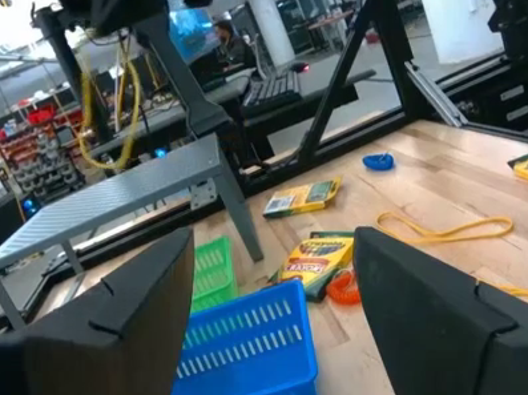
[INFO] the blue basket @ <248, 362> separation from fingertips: 29.7 cm
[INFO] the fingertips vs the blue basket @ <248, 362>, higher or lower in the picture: higher
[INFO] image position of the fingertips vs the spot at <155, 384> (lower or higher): higher
